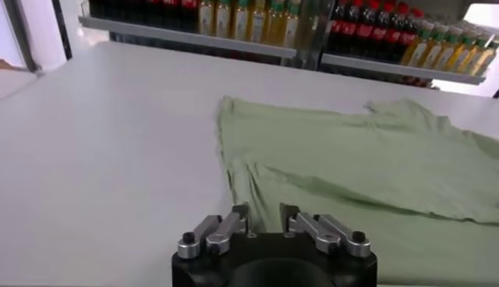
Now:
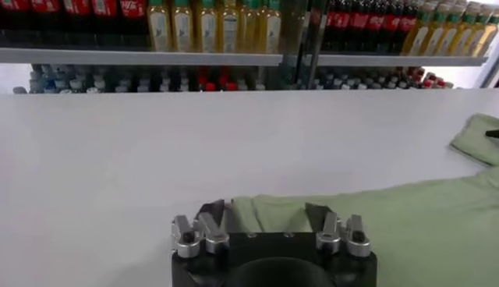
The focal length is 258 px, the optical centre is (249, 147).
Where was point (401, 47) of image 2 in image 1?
[401, 58]
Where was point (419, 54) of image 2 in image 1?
[418, 66]
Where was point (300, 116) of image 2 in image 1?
[278, 78]
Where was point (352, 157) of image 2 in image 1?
[296, 99]
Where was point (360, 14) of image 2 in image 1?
[365, 25]
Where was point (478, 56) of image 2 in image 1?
[475, 75]
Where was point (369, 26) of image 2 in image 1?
[372, 36]
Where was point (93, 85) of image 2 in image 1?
hidden
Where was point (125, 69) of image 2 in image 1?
[176, 46]
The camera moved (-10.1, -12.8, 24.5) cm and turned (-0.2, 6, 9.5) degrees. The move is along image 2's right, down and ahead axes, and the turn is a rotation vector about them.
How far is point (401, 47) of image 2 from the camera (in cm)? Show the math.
Match in image 1: (401, 58)
Lens distortion: small
Corrected for the turn = (401, 58) rotated by (0.2, -6, -9.5) degrees = (351, 41)
Parallax in x = 351 − 401 = -50 px
Pixels from centre = 351 − 249 = 102 px
Depth = (focal length × move right − pixels from centre × move ahead) / parallax = (258 × (-10.1) − 102 × 24.5) / (-50) = (-2605.8 − 2499) / (-50) = -5104.8 / (-50) = 102.1 cm
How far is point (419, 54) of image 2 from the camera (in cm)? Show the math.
Match in image 1: (418, 66)
Lens distortion: small
Corrected for the turn = (418, 66) rotated by (0.2, -6, -9.5) degrees = (368, 46)
Parallax in x = 368 − 419 = -51 px
Pixels from centre = 368 − 249 = 119 px
Depth = (focal length × move right − pixels from centre × move ahead) / parallax = (258 × (-10.1) − 119 × 24.5) / (-51) = (-2605.8 − 2915.5) / (-51) = -5521.3 / (-51) = 108.3 cm
